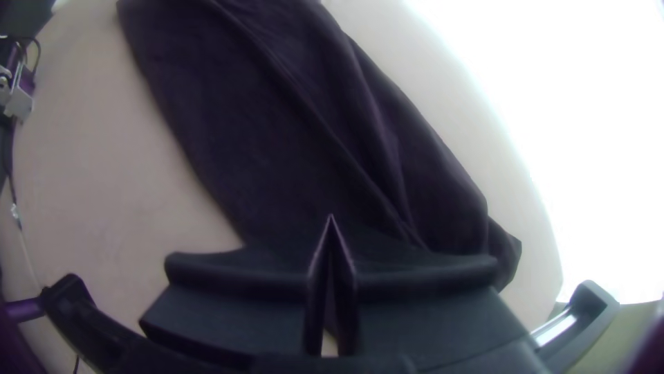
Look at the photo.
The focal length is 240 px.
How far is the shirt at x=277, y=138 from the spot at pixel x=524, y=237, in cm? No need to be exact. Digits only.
39
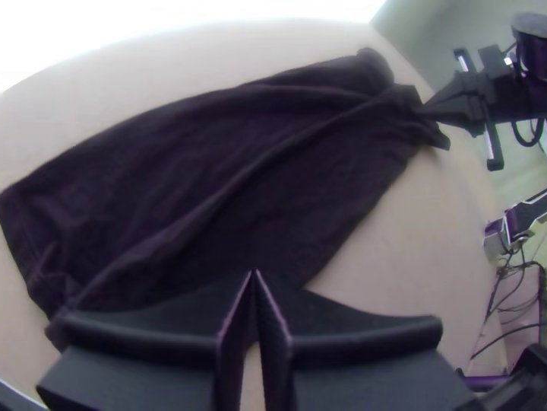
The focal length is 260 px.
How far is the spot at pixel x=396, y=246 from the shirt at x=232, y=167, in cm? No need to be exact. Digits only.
23
